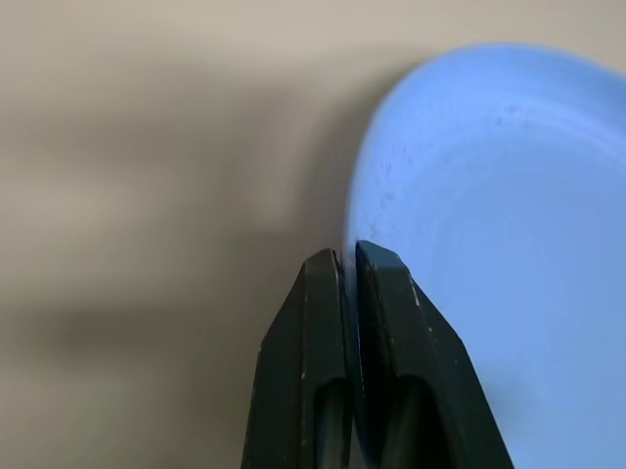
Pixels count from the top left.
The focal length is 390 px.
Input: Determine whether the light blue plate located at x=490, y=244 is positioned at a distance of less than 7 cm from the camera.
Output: no
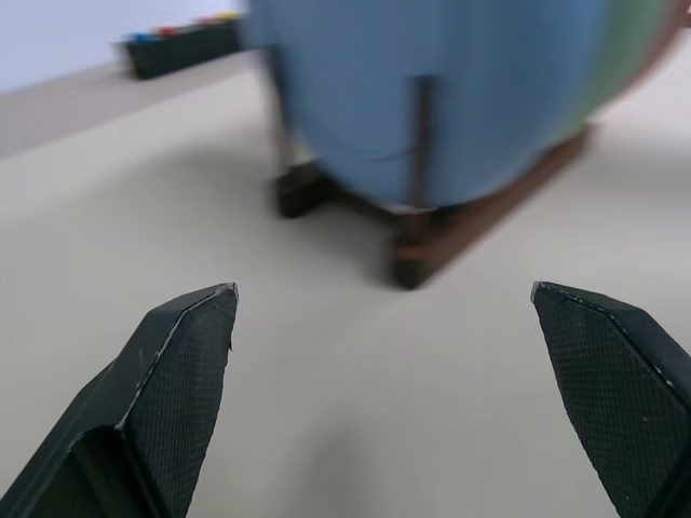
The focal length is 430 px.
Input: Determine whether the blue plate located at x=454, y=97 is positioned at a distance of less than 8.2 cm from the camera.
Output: no
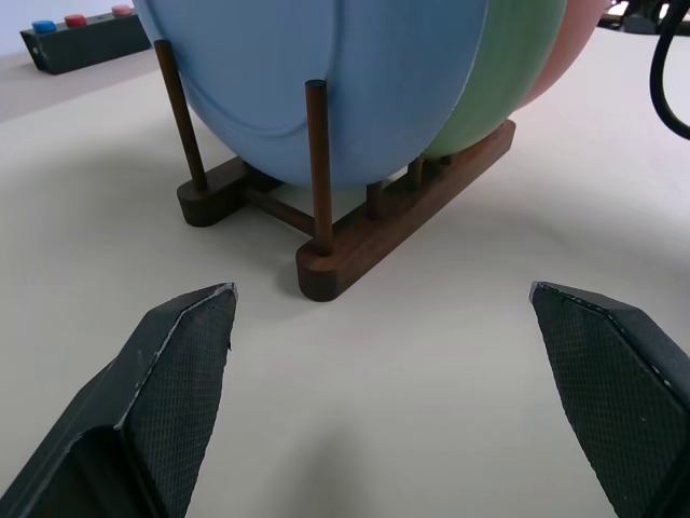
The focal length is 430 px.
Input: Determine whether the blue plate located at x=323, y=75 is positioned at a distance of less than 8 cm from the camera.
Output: no
